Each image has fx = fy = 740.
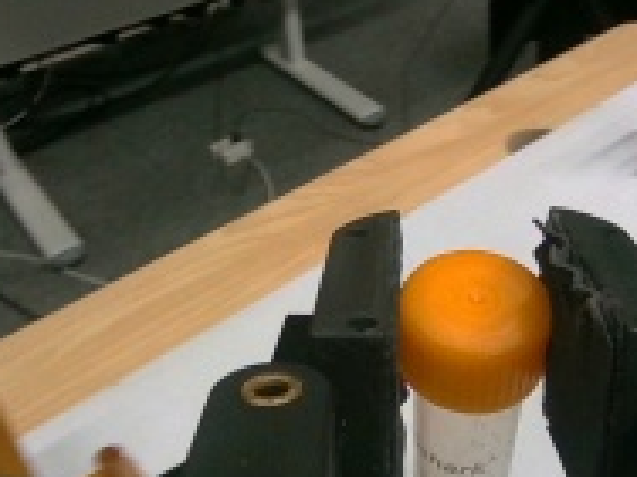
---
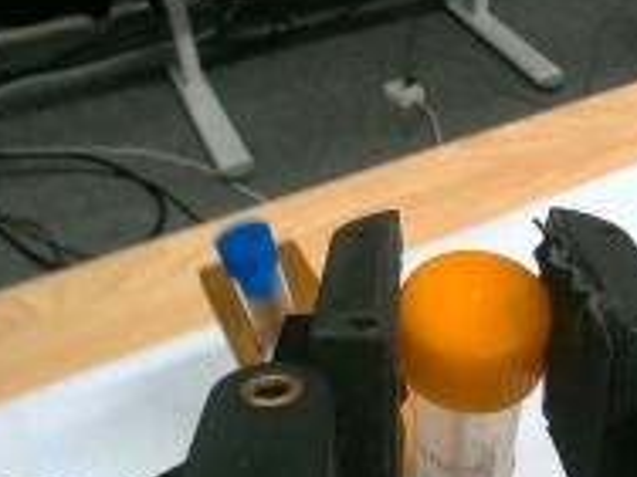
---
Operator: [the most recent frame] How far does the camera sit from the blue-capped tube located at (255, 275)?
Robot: 21.2 cm
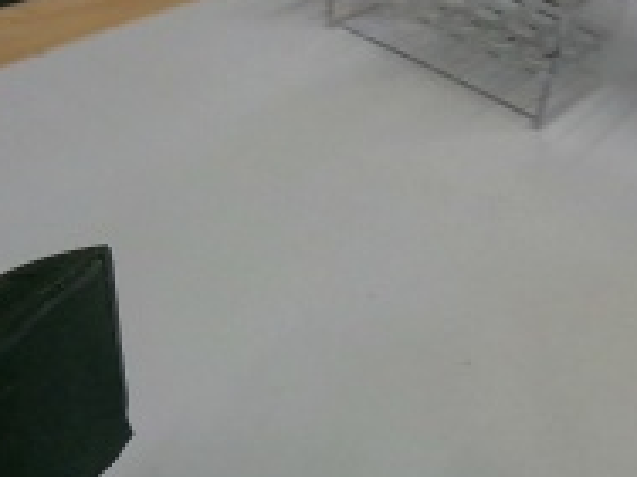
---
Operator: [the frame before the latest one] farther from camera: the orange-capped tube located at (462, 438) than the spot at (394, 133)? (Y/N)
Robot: N
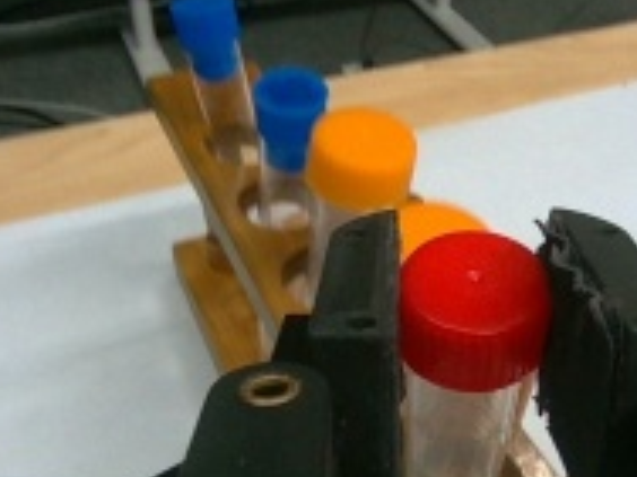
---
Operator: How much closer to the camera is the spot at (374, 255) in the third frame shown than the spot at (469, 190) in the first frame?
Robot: 17.9 cm
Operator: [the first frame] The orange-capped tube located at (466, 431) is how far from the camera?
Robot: 9.7 cm
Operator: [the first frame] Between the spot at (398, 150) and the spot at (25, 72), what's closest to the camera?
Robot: The spot at (398, 150)
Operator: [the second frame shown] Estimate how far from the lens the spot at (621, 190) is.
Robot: 40.2 cm
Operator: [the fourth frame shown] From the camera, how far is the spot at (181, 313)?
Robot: 28.0 cm
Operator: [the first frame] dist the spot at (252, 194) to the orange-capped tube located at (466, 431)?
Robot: 149.1 cm
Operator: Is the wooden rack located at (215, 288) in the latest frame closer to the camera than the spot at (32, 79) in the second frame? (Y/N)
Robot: Y
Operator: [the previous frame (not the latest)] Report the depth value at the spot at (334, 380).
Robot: 25.9 cm
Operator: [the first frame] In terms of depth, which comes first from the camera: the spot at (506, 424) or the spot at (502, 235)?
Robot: The spot at (506, 424)
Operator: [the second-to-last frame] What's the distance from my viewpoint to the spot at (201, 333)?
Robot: 27.2 cm
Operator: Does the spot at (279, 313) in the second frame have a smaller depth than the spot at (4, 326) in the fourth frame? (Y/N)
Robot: Y
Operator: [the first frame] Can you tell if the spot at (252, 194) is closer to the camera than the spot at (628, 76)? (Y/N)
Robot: N
